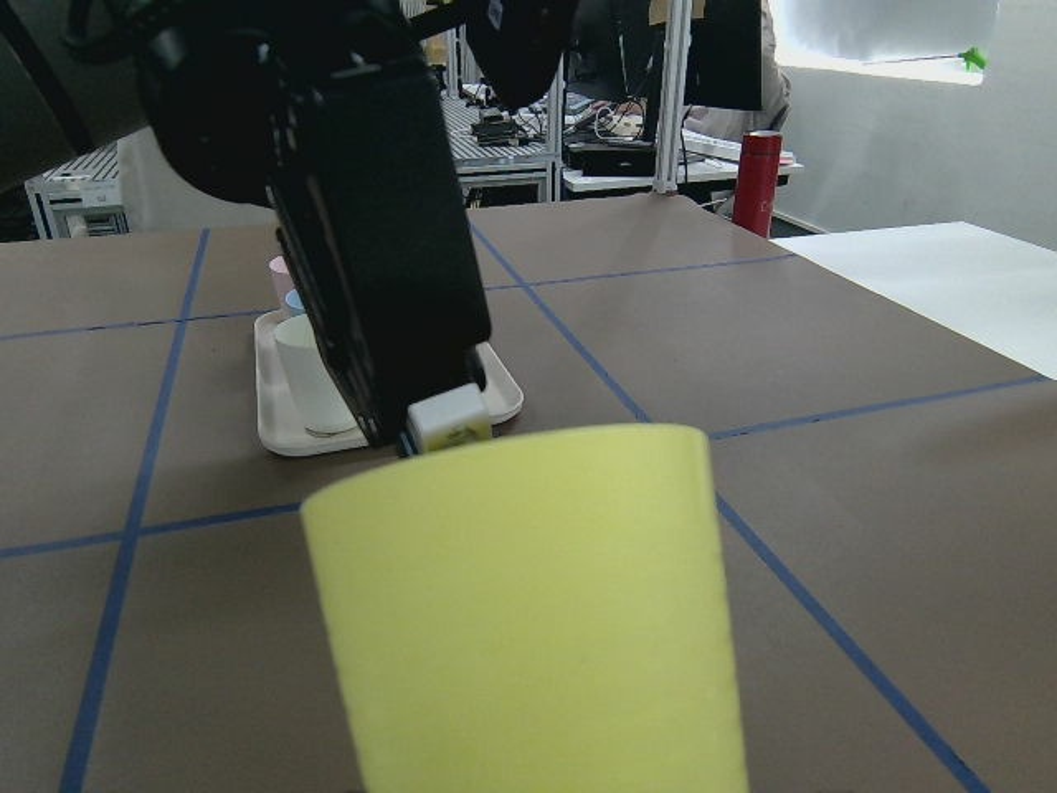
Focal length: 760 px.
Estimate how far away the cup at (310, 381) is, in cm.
61.3
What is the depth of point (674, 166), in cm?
134.4
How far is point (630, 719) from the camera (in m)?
0.129
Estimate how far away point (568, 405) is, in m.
0.675
